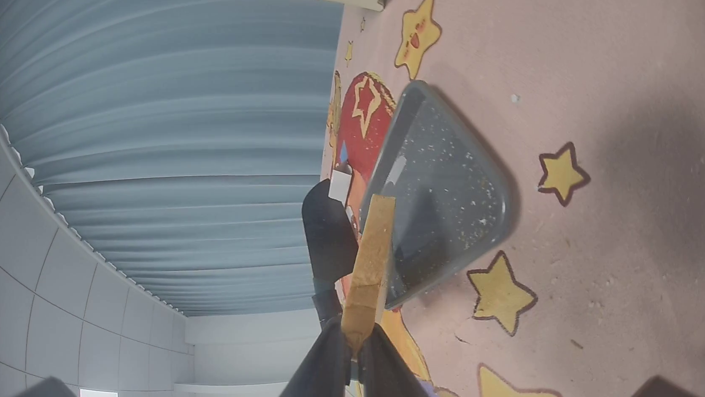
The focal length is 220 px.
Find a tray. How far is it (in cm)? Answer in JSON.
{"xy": [457, 188], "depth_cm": 10.1}
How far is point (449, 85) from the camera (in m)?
0.106
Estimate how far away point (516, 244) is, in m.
0.076
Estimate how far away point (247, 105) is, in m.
0.845
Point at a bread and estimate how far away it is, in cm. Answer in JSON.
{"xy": [371, 264], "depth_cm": 9.0}
